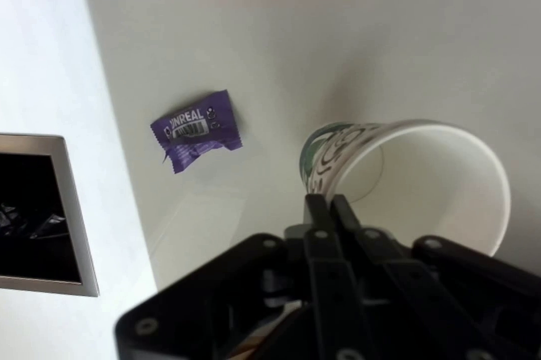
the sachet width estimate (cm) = 4.2
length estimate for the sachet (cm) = 6.9
